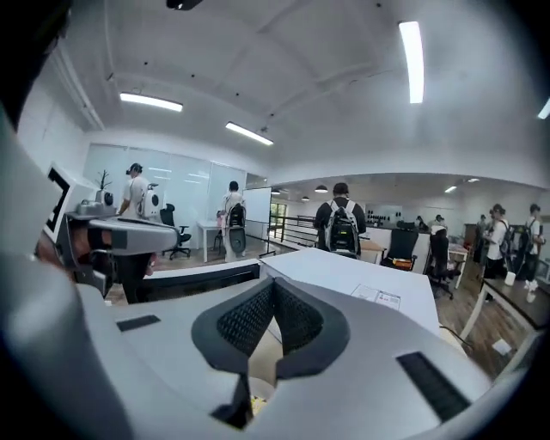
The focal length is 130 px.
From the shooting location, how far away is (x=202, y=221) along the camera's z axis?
3296mm

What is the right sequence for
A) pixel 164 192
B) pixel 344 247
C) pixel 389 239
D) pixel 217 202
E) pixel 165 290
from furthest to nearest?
pixel 217 202, pixel 164 192, pixel 389 239, pixel 344 247, pixel 165 290

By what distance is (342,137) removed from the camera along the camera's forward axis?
2826mm

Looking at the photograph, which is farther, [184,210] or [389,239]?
[184,210]

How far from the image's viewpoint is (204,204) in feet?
11.16

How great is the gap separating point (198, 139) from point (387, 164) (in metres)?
4.65

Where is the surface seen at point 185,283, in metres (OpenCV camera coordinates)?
(-0.213, 0.154, 0.249)

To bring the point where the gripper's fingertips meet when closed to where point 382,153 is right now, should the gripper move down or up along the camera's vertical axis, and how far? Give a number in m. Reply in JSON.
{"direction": "up", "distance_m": 1.446}

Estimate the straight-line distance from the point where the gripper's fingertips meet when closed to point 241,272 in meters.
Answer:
0.25

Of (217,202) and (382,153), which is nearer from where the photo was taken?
(382,153)

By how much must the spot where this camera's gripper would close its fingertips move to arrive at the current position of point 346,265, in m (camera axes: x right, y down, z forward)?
(0.209, 0.086, 0.228)

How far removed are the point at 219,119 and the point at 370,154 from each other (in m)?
3.90

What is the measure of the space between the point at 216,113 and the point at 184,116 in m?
0.91

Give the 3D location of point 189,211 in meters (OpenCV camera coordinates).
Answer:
(-2.333, -0.153, 3.129)

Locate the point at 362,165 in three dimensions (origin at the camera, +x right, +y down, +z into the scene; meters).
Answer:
(1.962, -1.189, 2.541)

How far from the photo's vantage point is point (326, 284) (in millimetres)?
241

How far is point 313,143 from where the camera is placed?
3.46 m

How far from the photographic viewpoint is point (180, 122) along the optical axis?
8.237ft

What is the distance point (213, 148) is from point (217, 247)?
284.6 centimetres

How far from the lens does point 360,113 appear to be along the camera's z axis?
89.20 inches

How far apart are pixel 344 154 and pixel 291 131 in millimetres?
1750

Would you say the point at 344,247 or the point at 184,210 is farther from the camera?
the point at 184,210

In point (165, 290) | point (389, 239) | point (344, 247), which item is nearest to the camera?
point (165, 290)

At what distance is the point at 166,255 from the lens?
242.2 cm

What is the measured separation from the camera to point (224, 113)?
2719mm

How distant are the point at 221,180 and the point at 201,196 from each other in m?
0.75

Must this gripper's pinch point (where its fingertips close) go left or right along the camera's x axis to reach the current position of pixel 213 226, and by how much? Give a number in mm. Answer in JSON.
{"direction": "left", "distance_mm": 1410}
